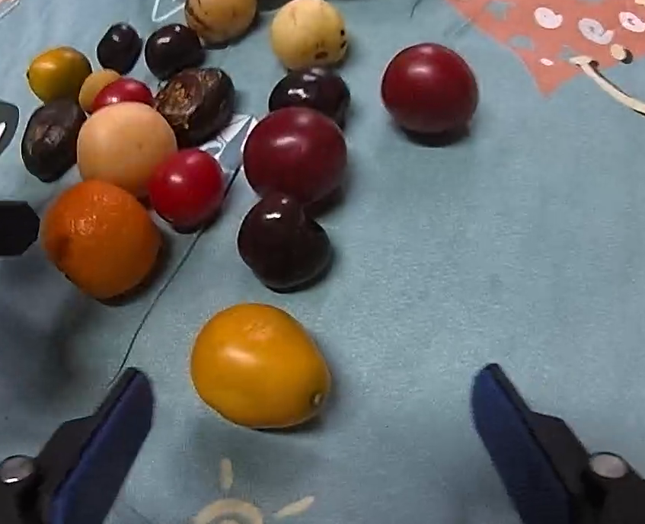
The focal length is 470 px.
What's the z-distance of pixel (250,360) from the camera (centimeters)? Round it. Answer: I'd say 13 cm.
What's the z-distance of pixel (367,17) from the camera (centimeters)? Round it. Answer: I'd say 23 cm.
What's the z-distance of pixel (430,412) from the camera (centimeters)? Round it. Answer: I'd say 14 cm.
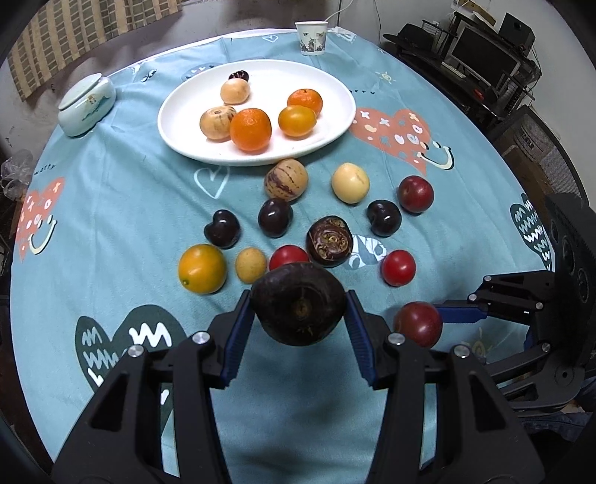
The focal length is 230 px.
What's the z-distance of pixel (180,311) from the camera (centimeters)? Round it. Answer: I'd say 16 cm.
What's the z-distance of pixel (281,381) from the camera (centimeters)? Round it. Answer: I'd say 15 cm.
What's the z-distance of pixel (323,387) from the camera (centimeters)? Round it. Answer: I'd say 15 cm.
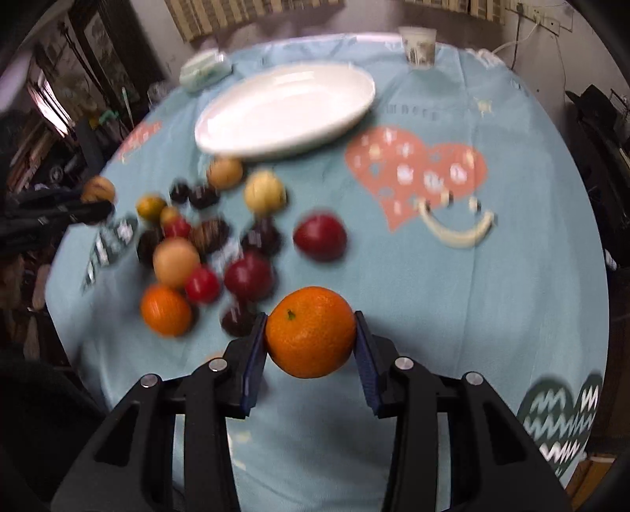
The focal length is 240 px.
What's the z-distance of pixel (178,321) from the camera (centimeters)? Round it. Answer: I'd say 17 cm.
What's the z-distance of pixel (334,136) from the camera (centimeters)? Round it. Answer: I'd say 24 cm.
What's the z-distance of pixel (202,131) from the camera (centimeters)? Round it. Answer: I'd say 28 cm.
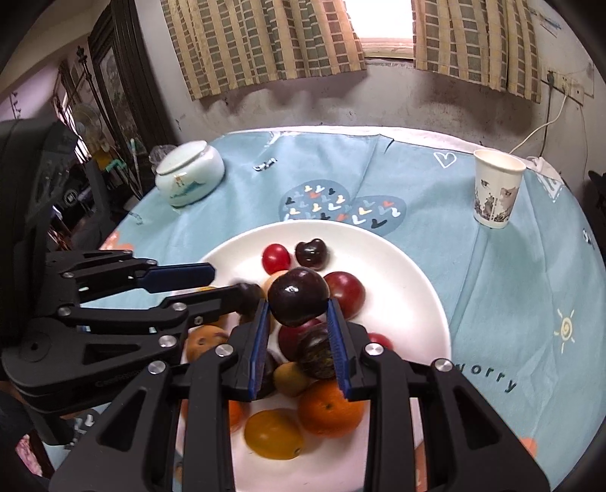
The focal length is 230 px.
What's the z-distance of pixel (118,345) from the camera (centimeters)? Round it. Answer: I'd say 6 cm.
What's the z-distance of pixel (147,181) from the camera (centimeters)? Round it. Answer: I'd say 136 cm.
What's the z-distance of pixel (228,379) from the camera (centimeters)? Round it. Answer: I'd say 7 cm.
